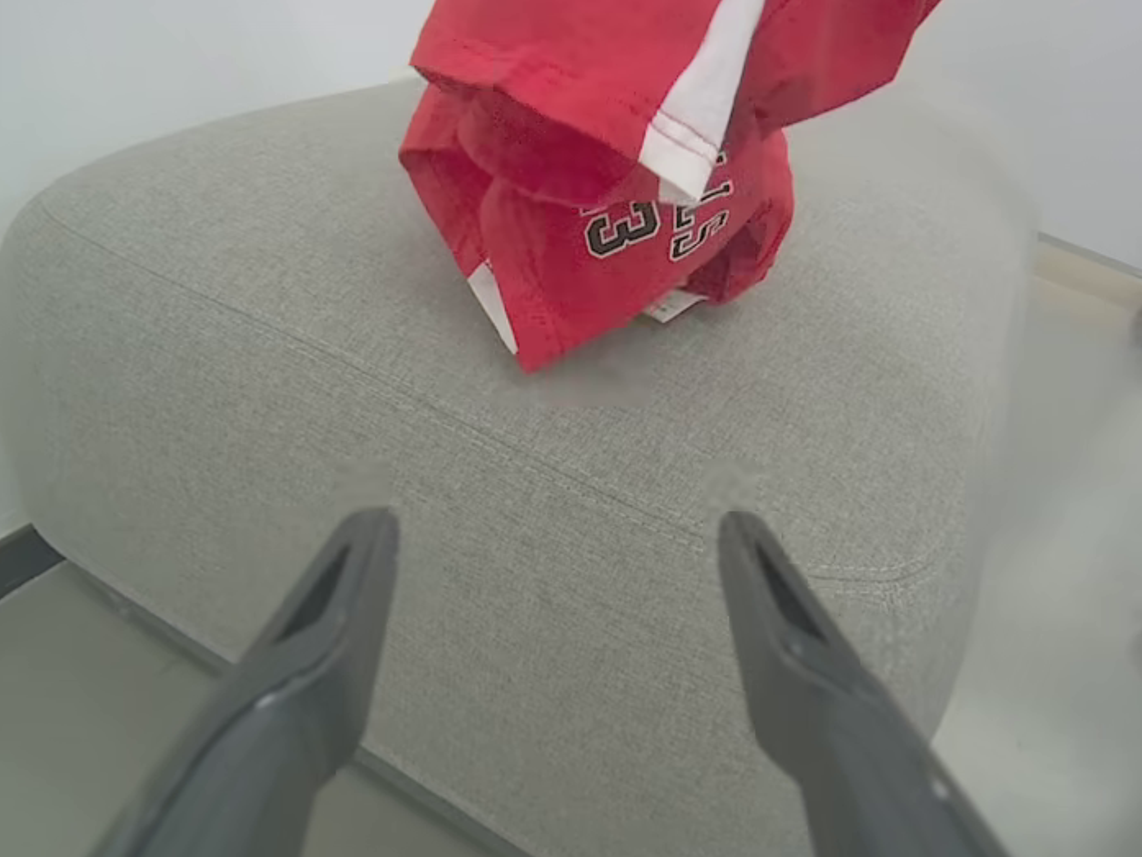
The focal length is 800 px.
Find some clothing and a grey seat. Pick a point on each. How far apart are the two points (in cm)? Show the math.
Clothing: pixel (672, 15), depth ≈ 24.1 cm
Grey seat: pixel (258, 379), depth ≈ 36.8 cm
Gap in the image plane ≈ 19.5 cm
Depth gap = 36.8 − 24.1 = 12.7 cm
Distance = √(gap in the image plane² + depth gap²) = √(19.5² + 12.7²) = 23.3 cm
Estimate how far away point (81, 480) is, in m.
0.45
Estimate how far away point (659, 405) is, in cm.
35.1
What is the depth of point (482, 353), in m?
0.36
